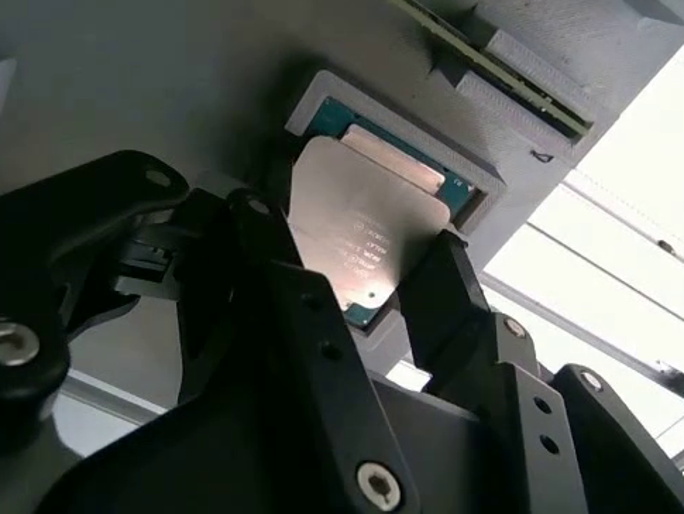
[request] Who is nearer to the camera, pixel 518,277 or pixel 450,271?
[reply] Pixel 450,271
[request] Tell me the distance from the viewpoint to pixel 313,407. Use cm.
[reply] 6.8 cm
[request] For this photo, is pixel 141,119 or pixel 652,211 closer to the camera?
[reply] Pixel 141,119
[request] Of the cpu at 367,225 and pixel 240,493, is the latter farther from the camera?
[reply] No
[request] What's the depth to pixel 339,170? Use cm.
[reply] 13.8 cm
